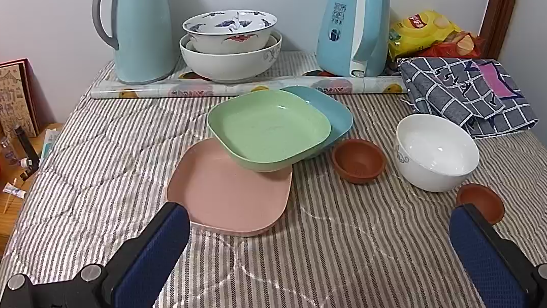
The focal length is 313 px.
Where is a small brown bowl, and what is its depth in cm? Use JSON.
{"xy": [359, 160], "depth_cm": 42.4}
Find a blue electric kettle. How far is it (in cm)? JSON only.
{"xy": [354, 22], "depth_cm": 54.9}
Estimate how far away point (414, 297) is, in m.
0.273
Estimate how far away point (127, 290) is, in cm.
6.2
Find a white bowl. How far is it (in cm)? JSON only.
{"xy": [435, 152], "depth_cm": 43.1}
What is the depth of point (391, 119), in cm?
53.0
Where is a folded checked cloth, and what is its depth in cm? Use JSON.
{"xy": [471, 91], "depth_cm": 55.9}
